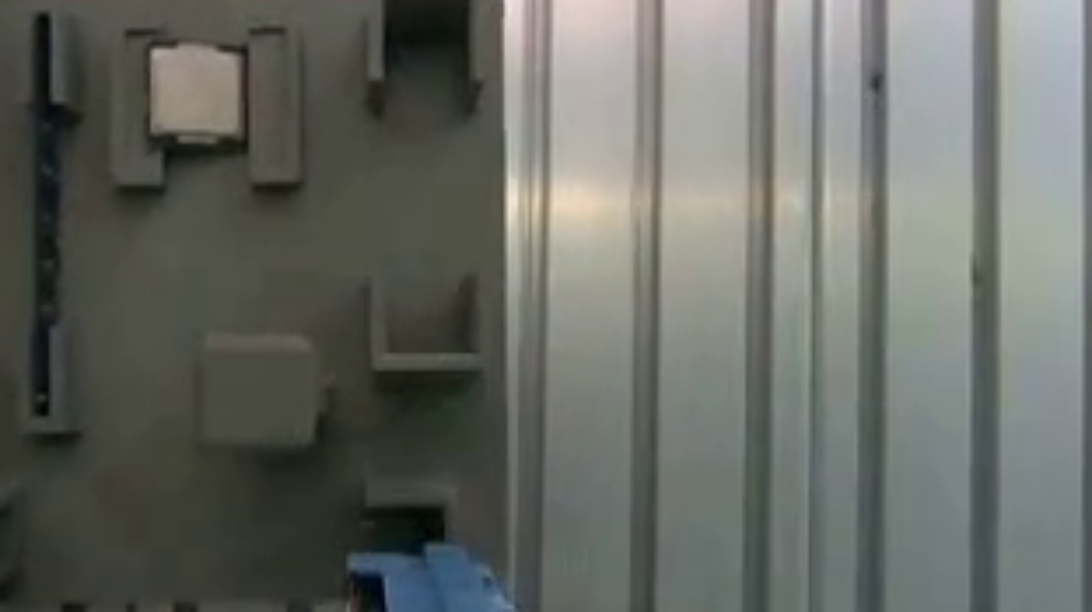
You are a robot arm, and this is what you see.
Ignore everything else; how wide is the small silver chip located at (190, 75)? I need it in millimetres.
~31 millimetres.
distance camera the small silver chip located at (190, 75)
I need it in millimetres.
~479 millimetres.
